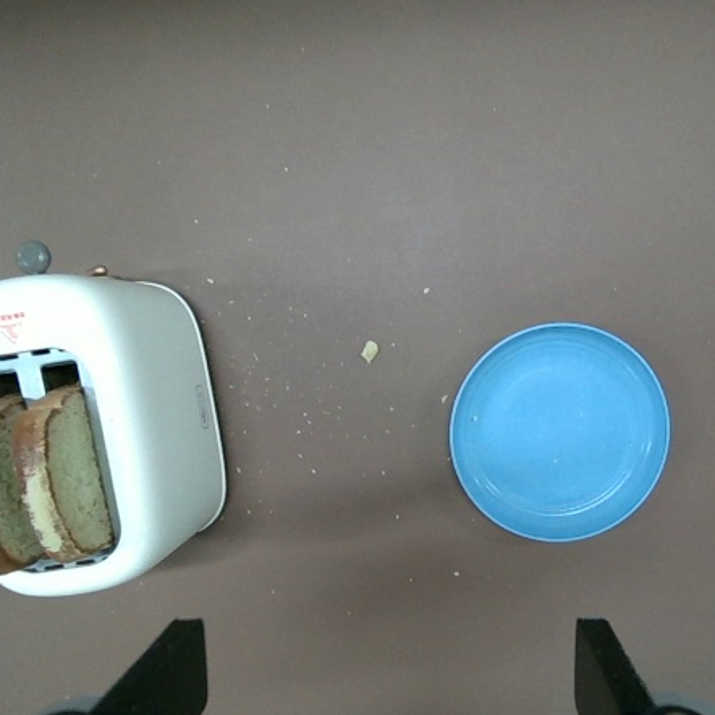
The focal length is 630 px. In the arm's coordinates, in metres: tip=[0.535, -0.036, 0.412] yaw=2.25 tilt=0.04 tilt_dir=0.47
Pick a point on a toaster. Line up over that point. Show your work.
Toaster: pixel (29, 335)
Spot straight below the gripper: (425, 406)
Error right in the picture: about -0.257 m
Error up in the picture: about 0.075 m
Picture right, in the arm's axes = (cos(yaw), sin(yaw)) = (cos(2.25), sin(2.25)) = (-0.628, 0.778)
Picture up, in the arm's axes = (-sin(yaw), cos(yaw)) = (-0.778, -0.628)
Move = error right * picture right + error up * picture up = -0.257 * (-0.628, 0.778) + 0.075 * (-0.778, -0.628) = (0.103, -0.247) m
Goal = tip + move = (0.535, -0.036) + (0.103, -0.247) = (0.638, -0.283) m
Distance to move = sqrt(0.103^2 + (-0.247)^2) = 0.268 m
Lined up to begin with (within 0.02 m)? 0.268 >= 0.02, so no
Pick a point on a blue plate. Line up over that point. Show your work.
Blue plate: pixel (562, 424)
Spot straight below the gripper: (425, 406)
Error right in the picture: about 0.126 m
Error up in the picture: about -0.019 m
Picture right, in the arm's axes = (cos(yaw), sin(yaw)) = (cos(2.25), sin(2.25)) = (-0.628, 0.778)
Picture up, in the arm's axes = (-sin(yaw), cos(yaw)) = (-0.778, -0.628)
Move = error right * picture right + error up * picture up = 0.126 * (-0.628, 0.778) + (-0.019) * (-0.778, -0.628) = (-0.064, 0.110) m
Goal = tip + move = (0.535, -0.036) + (-0.064, 0.110) = (0.471, 0.074) m
Distance to move = sqrt((-0.064)^2 + 0.110^2) = 0.127 m
Lined up to begin with (within 0.02 m)? 0.127 >= 0.02, so no
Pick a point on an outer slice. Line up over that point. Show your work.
Outer slice: pixel (55, 452)
Spot straight below the gripper: (425, 406)
Error right in the picture: about -0.219 m
Error up in the picture: about 0.006 m, after correcting for the viewing angle (in raw pixels, the point is below the landing spot)
Picture right, in the arm's axes = (cos(yaw), sin(yaw)) = (cos(2.25), sin(2.25)) = (-0.628, 0.778)
Picture up, in the arm's axes = (-sin(yaw), cos(yaw)) = (-0.778, -0.628)
Move = error right * picture right + error up * picture up = -0.219 * (-0.628, 0.778) + 0.006 * (-0.778, -0.628) = (0.133, -0.174) m
Goal = tip + move = (0.535, -0.036) + (0.133, -0.174) = (0.668, -0.210) m
Distance to move = sqrt(0.133^2 + (-0.174)^2) = 0.219 m
Lined up to begin with (within 0.02 m)? 0.219 >= 0.02, so no
